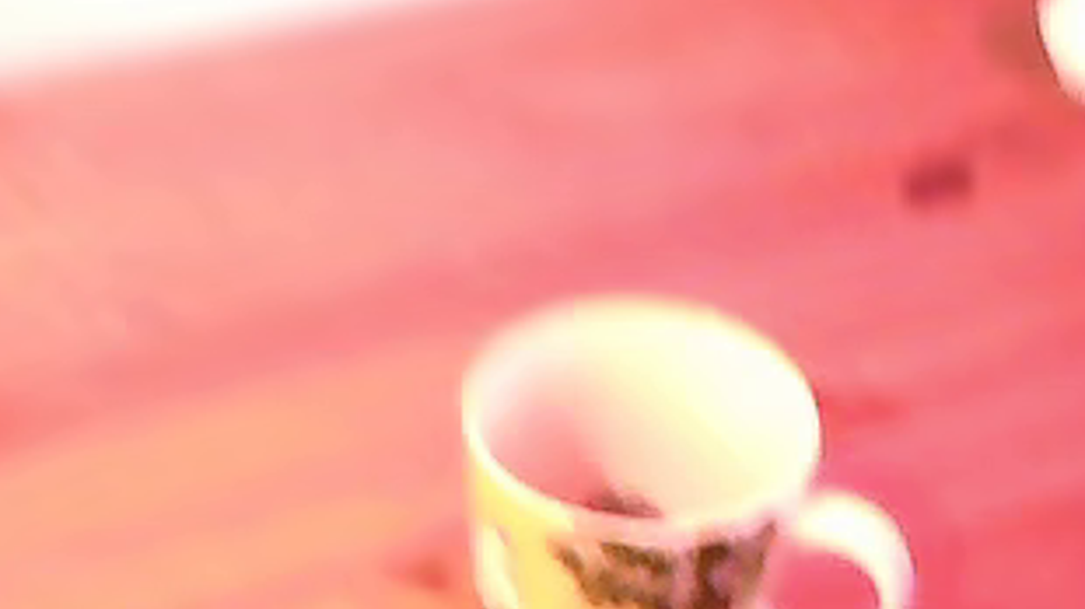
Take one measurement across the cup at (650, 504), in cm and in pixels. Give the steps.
Real size ~ 8.0 cm
Edges: (472, 547), (816, 466)
Size in pixels = sqrt((816 - 472)**2 + (547 - 466)**2) = 353 px
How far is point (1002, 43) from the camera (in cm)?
65.4
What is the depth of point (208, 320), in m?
0.538
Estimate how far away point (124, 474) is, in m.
0.482
